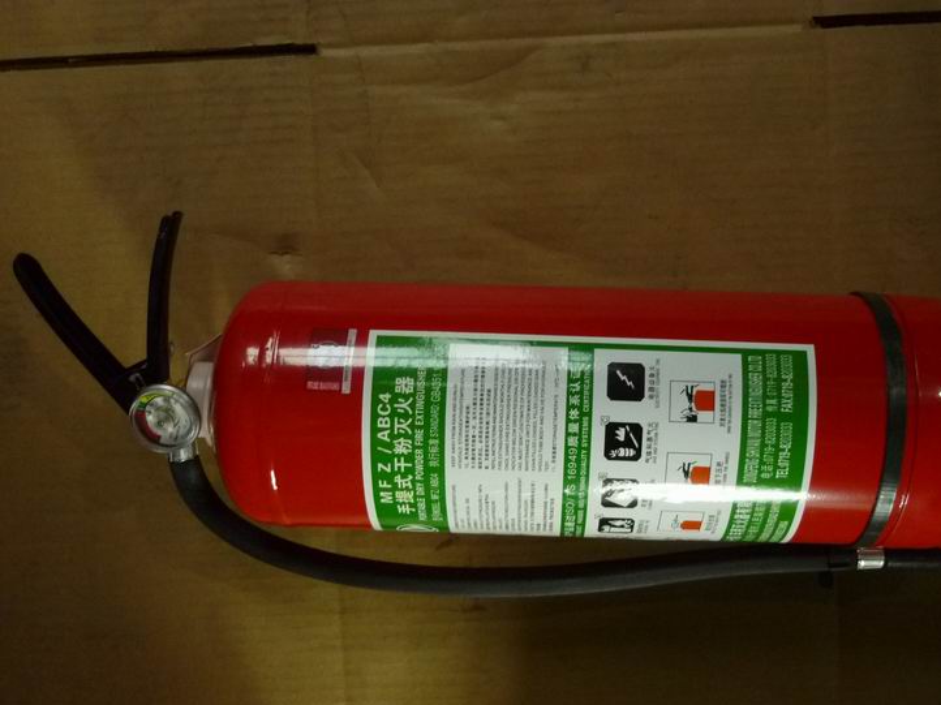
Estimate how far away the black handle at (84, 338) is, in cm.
53.7
